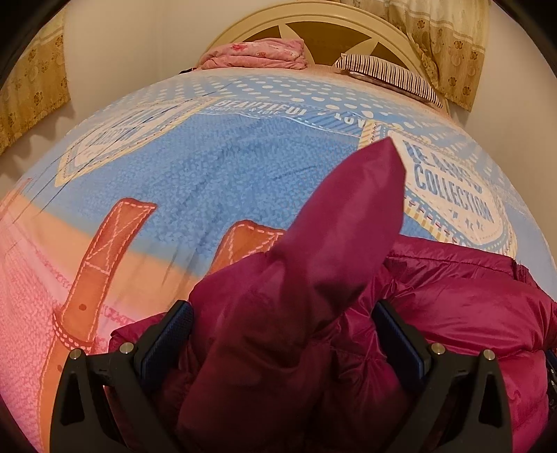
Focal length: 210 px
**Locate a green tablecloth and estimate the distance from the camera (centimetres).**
no green tablecloth in view

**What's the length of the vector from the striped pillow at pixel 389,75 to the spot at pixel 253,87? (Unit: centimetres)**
89

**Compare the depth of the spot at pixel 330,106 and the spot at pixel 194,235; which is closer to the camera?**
spot at pixel 194,235

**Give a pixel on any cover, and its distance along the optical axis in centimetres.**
208,167, 19 cm

